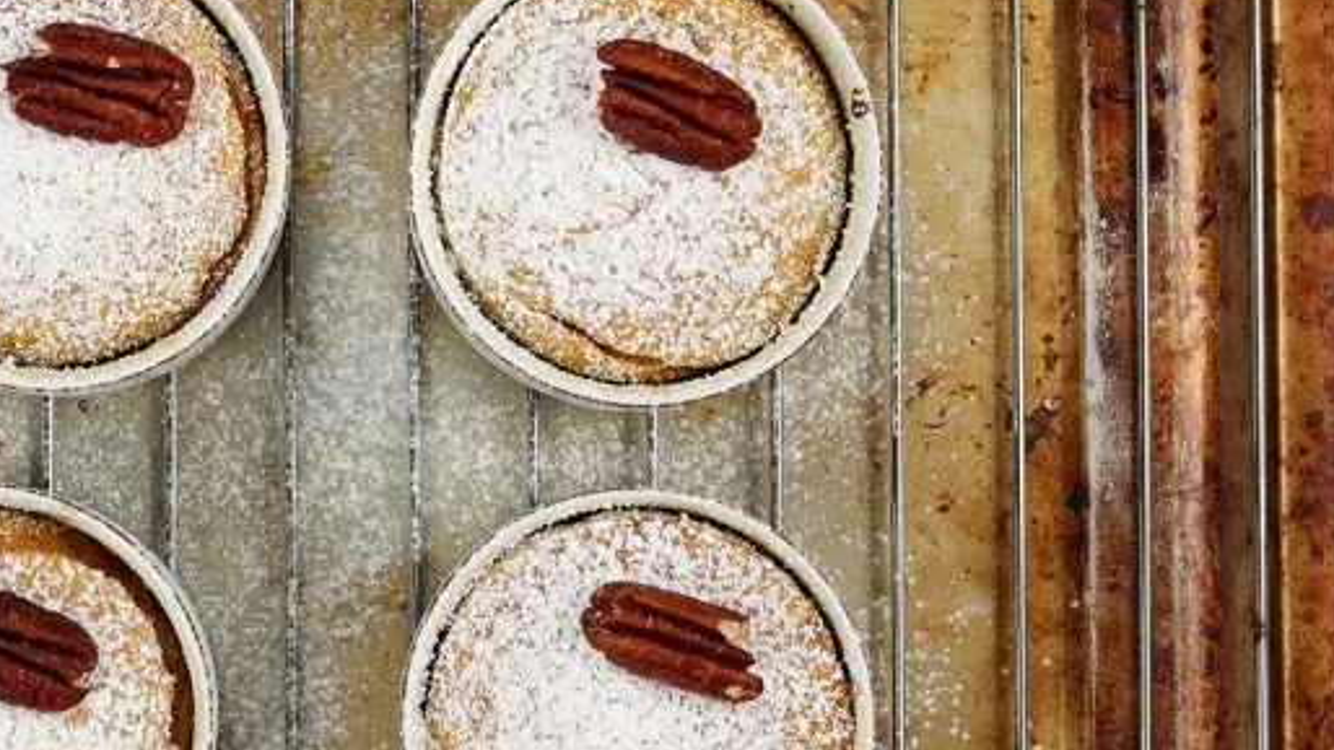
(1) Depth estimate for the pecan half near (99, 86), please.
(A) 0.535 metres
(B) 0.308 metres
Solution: A
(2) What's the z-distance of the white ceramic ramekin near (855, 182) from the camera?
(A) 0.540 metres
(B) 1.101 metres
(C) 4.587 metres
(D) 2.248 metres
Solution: A
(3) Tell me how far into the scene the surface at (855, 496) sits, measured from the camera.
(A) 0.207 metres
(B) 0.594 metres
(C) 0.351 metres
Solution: B
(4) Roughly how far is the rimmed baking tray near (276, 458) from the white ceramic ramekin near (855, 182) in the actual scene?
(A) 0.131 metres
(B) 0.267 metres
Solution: A
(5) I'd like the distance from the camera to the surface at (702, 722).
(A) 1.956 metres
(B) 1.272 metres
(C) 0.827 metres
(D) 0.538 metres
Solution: D
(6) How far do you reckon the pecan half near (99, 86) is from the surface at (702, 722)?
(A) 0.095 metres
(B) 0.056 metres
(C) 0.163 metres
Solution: C
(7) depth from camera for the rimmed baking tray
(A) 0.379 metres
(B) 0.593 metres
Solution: B
